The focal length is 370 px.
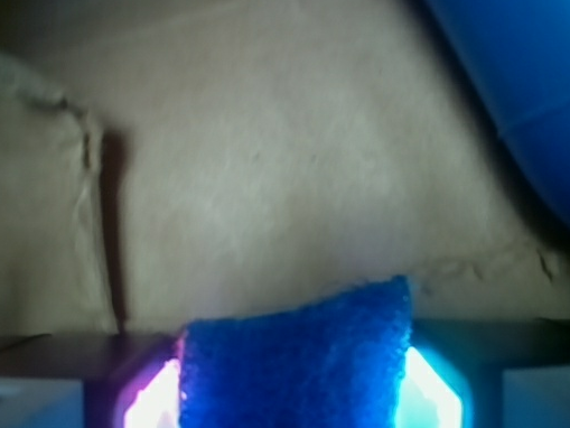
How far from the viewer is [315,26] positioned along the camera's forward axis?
0.234 ft

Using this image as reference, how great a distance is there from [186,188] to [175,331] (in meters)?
0.026

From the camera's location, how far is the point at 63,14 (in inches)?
2.75

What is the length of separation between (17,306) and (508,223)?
0.303 feet

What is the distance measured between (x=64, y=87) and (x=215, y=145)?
0.032 m

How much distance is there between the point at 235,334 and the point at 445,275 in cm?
3.9

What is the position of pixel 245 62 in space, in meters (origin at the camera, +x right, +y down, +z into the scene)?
(-0.007, -0.029, 0.071)

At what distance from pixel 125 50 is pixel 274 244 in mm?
48

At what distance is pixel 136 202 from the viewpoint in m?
0.068

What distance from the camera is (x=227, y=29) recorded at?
0.071m

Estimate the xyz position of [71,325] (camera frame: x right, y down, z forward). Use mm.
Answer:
(-39, 20, 64)

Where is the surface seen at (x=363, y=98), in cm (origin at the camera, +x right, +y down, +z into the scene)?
(1.5, -2.2, 7.0)

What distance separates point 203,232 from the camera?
0.221 ft

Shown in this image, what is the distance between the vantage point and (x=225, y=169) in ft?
0.226

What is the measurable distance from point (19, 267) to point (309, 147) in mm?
58

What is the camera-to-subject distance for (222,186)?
0.068 meters

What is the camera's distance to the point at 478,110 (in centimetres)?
6.9

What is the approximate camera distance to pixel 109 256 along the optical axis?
0.067 metres
